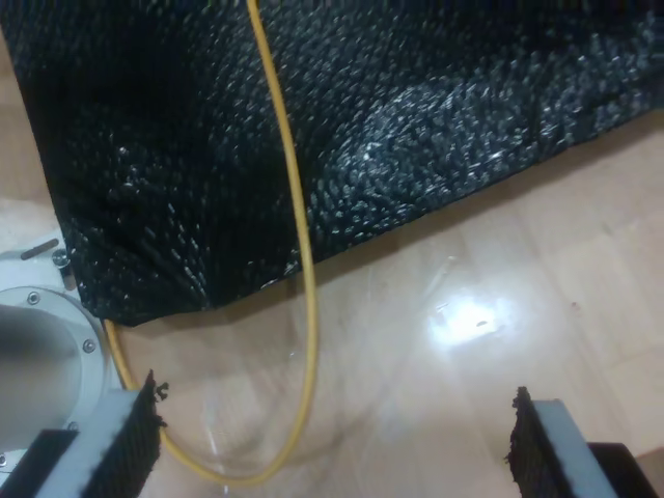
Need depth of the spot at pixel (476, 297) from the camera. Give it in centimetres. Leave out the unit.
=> 40.7
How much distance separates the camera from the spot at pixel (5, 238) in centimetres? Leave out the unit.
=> 48.1
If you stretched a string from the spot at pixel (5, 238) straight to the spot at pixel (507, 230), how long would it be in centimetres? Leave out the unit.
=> 36.8
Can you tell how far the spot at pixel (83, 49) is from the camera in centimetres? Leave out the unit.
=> 42.2
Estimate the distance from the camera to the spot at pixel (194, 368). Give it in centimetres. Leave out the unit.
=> 43.5
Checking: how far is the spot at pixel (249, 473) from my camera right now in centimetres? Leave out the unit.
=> 42.0
